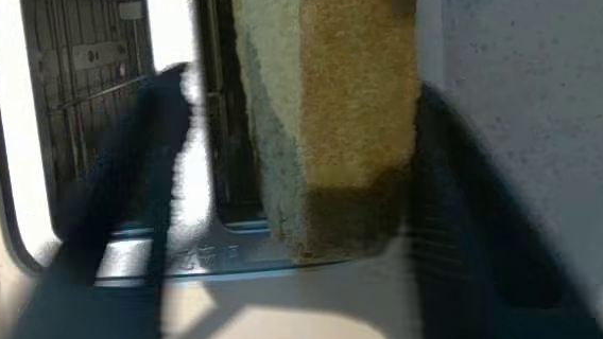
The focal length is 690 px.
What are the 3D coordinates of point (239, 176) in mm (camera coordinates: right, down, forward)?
(-16, 2, 173)

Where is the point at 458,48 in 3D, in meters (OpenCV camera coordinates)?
(0.072, -0.057, 0.327)

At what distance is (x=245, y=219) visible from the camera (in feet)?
0.562

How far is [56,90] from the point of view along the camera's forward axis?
0.574ft

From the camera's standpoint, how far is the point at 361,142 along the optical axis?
0.103m

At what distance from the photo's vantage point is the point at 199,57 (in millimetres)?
163

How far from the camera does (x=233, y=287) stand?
0.172 m

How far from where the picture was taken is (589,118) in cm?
33.7

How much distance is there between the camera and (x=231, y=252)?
0.171 metres

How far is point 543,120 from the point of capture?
0.336 metres

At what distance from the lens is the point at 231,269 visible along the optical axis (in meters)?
0.172

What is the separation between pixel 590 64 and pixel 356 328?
0.215 m

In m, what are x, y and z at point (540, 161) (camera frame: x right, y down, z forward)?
(0.112, -0.004, 0.341)
